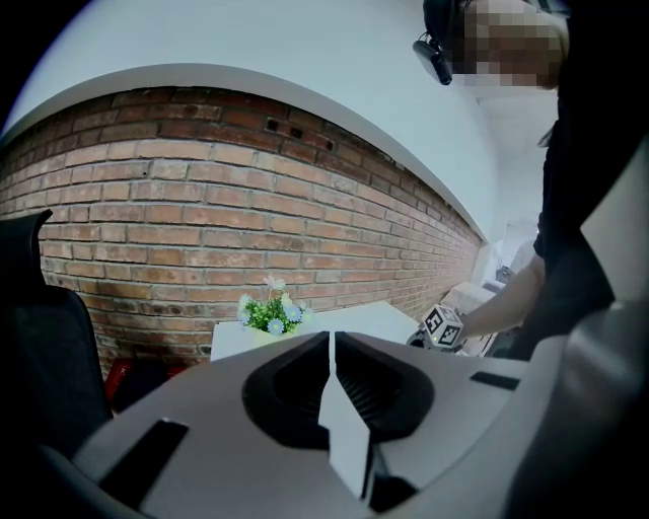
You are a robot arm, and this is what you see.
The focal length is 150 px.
- Tell me if pixel (229, 172) is farther away than pixel (376, 306). Write 1 for yes and 0 for no.
- 0
- i need the depth for pixel (454, 194)
A rough figure will do.
- 68 centimetres
- Would you say pixel (247, 346) or pixel (337, 127) is farther from the camera?
- pixel (337, 127)
